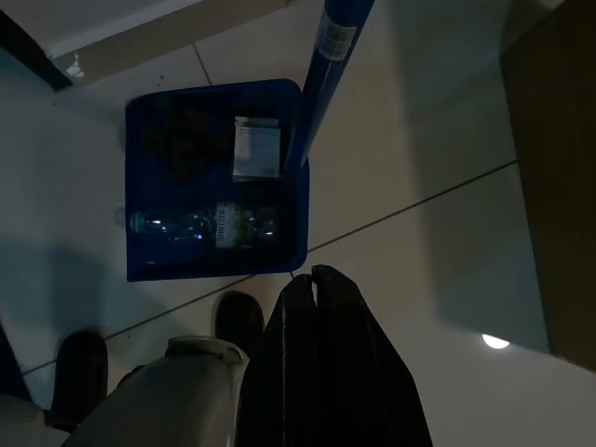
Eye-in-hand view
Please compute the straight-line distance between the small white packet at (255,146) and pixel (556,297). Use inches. 19.1 in
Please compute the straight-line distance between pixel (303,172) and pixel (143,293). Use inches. 12.1 in
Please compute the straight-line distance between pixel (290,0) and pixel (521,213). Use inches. 19.1 in
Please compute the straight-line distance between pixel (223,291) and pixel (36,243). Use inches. 11.3 in
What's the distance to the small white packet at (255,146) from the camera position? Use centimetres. 64.3 cm
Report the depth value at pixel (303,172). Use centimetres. 54.5 cm
